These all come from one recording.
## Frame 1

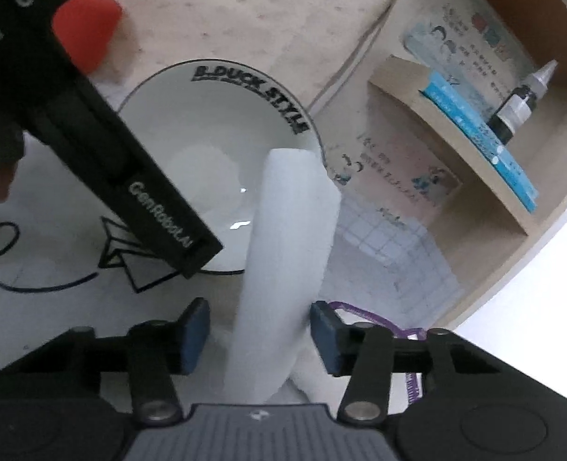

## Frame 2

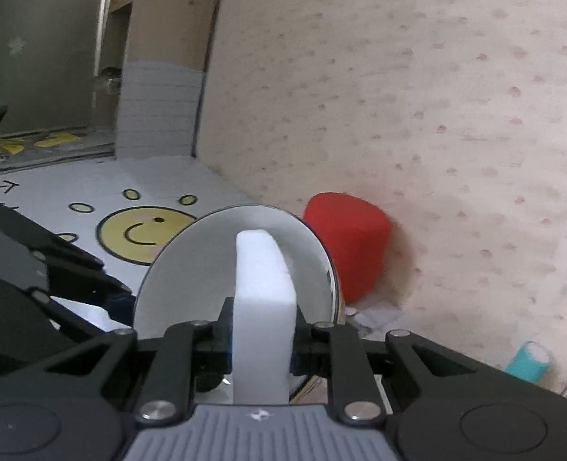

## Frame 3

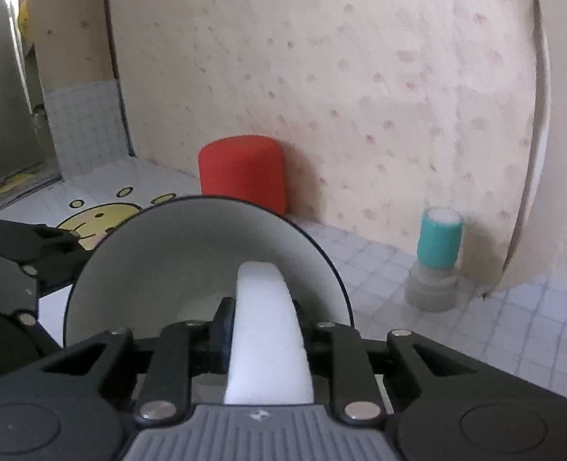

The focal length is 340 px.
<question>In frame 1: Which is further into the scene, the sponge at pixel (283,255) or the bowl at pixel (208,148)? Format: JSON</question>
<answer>{"result": "bowl"}</answer>
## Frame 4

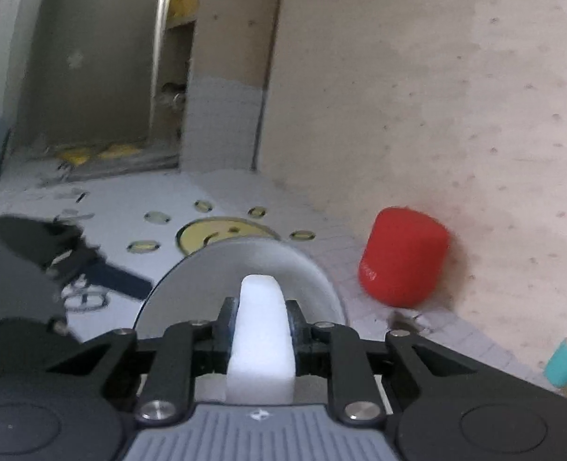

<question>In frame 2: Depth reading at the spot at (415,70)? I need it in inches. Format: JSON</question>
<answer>{"result_in": 9.9}</answer>
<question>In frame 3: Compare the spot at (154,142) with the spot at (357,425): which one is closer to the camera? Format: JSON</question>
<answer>{"result": "spot at (357,425)"}</answer>
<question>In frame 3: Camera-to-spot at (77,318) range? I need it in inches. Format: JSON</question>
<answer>{"result_in": 4.6}</answer>
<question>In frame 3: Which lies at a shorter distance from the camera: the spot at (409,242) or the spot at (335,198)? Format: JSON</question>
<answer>{"result": "spot at (409,242)"}</answer>
